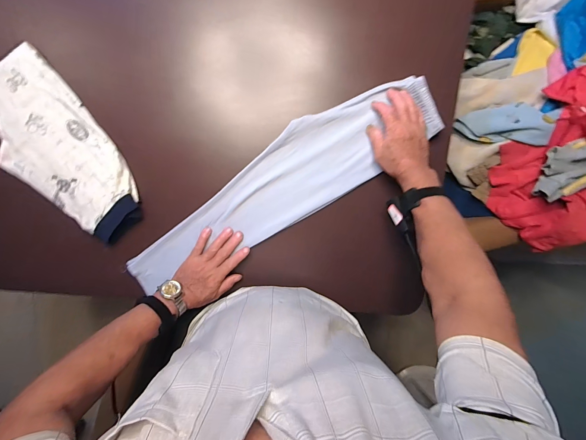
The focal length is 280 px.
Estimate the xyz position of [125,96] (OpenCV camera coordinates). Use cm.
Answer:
(-57.8, -42.8, 97.0)

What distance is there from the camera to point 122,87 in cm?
94.7

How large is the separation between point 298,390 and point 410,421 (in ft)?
0.329

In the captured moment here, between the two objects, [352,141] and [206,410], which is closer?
[206,410]

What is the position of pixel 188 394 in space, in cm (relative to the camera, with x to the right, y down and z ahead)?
(-9.9, 16.4, 26.4)

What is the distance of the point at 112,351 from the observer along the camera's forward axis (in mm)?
423

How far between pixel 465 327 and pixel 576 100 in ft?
2.069

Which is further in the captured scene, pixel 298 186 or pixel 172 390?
pixel 298 186

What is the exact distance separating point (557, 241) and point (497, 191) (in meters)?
0.180

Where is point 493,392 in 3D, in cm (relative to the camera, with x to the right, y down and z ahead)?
(18.3, 15.7, 25.6)

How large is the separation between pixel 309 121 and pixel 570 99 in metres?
0.588

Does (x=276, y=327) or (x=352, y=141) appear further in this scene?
(x=352, y=141)

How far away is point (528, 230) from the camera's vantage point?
724mm

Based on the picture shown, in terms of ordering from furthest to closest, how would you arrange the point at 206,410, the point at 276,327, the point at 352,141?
1. the point at 352,141
2. the point at 276,327
3. the point at 206,410

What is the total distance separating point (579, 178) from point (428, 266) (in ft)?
1.781

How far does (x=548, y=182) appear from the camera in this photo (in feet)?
2.182

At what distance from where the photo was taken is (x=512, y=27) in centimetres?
72.3

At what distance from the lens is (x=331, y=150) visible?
0.566 m

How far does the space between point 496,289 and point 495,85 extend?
62.5 cm

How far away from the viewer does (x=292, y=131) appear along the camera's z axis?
1.805 feet

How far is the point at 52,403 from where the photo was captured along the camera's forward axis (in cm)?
34.0

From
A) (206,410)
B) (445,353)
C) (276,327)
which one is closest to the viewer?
(206,410)

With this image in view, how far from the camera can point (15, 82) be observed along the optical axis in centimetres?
52.1
